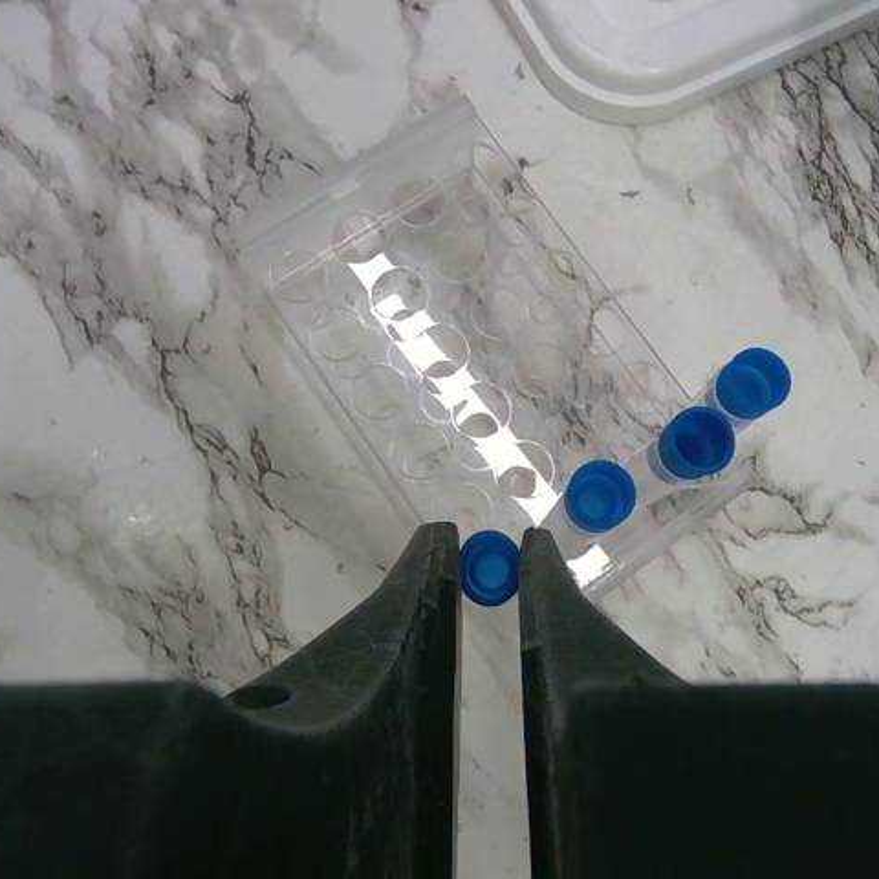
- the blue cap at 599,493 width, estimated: 1.3 cm
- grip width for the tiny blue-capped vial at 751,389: 1.4 cm
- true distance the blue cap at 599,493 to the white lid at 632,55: 16.9 cm
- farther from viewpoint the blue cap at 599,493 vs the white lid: The white lid
